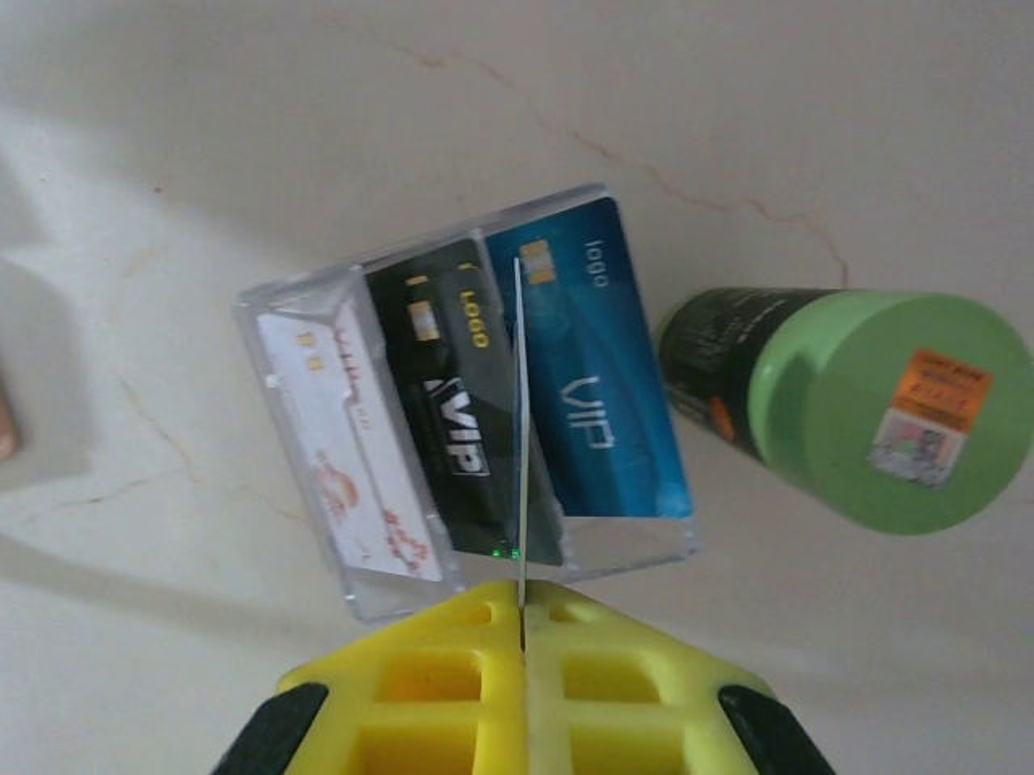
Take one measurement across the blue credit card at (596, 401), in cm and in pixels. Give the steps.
Real span: about 8.3 cm
Edge pixels: (549, 216), (626, 516)
Span in pixels = sqrt((626 - 549)^2 + (516 - 216)^2) = 310 px
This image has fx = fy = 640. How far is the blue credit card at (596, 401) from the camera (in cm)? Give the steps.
Depth = focal length * real span / span in pixels = 640 * 8.3 / 310 = 17.1 cm
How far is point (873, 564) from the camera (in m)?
0.247
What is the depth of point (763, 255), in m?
0.222
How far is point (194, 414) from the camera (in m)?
0.218
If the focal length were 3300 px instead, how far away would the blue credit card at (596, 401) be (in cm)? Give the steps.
Depth = focal length * real span / span in pixels = 3300 * 8.3 / 310 = 88.4 cm
